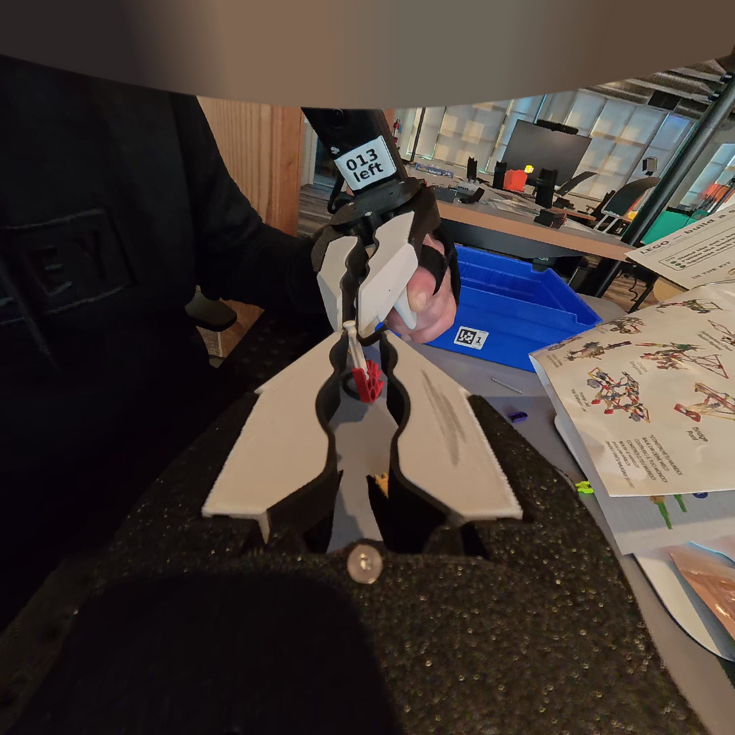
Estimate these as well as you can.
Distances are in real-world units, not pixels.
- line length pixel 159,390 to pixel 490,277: 546mm
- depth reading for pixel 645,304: 2344mm
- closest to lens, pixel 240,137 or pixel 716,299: pixel 716,299
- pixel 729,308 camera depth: 234mm
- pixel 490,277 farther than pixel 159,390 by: 330mm
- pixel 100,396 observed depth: 195mm
